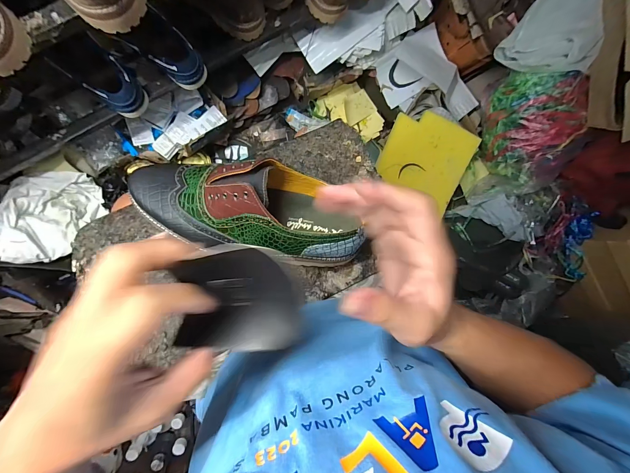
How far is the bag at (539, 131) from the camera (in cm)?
67.0
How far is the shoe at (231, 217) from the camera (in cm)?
31.9
